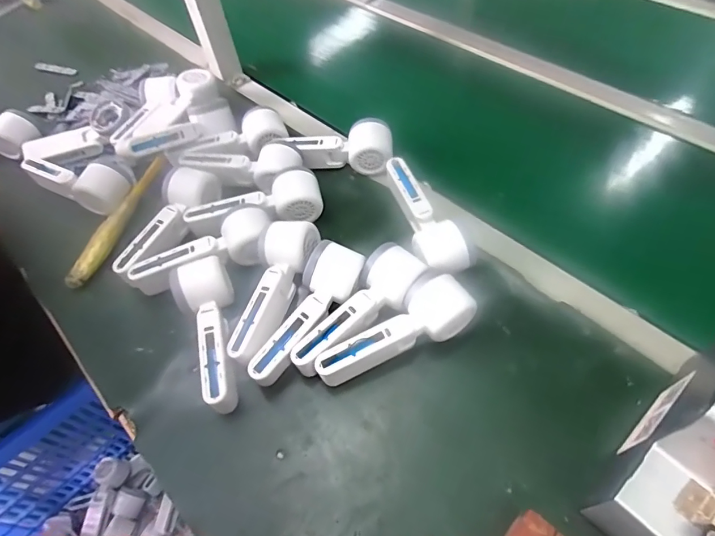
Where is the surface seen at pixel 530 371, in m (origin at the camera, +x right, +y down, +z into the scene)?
(0.169, 0.101, 0.436)

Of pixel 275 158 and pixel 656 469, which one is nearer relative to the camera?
pixel 656 469

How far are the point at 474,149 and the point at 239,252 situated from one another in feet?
2.351

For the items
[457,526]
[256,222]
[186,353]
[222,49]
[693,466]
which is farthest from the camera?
[222,49]

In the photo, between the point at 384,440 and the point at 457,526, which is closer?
the point at 457,526

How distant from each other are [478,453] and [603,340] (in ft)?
0.563

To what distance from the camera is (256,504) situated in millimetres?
390

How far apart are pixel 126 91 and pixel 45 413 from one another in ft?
1.817

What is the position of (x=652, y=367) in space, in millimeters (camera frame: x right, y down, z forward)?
(283, 95, 427)

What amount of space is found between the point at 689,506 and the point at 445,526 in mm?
173

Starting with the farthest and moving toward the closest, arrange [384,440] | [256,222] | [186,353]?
[256,222] → [186,353] → [384,440]

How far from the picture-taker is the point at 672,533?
0.292 metres

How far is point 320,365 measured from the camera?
1.386 ft

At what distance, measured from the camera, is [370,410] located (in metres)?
0.428

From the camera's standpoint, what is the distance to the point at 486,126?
100.7 centimetres

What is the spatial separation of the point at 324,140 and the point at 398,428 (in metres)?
0.370

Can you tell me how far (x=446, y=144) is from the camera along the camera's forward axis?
1025 mm

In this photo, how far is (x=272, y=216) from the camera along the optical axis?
1.765ft

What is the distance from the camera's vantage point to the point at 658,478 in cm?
31.0

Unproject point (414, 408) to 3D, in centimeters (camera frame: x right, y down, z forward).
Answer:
(5.4, 13.3, 42.4)

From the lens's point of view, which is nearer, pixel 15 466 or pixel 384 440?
pixel 384 440

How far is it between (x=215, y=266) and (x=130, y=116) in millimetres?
312

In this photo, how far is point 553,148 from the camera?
1004 mm
